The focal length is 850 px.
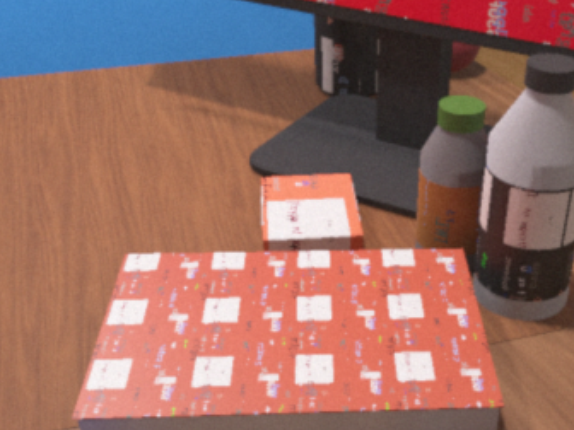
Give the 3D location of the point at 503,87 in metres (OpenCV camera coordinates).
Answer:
(0.220, -0.130, 0.856)

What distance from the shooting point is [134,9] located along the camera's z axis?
1.15m

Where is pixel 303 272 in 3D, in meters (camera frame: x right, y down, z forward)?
(0.010, 0.036, 0.536)

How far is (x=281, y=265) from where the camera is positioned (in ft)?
1.78

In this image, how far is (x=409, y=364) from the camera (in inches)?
17.95

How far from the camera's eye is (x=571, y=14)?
23.02 inches

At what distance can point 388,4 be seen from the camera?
661 mm

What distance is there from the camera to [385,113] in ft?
2.36

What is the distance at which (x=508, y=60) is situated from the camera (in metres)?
2.58

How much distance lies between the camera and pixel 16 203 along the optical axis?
68.0 centimetres

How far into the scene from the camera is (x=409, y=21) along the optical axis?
0.66 metres
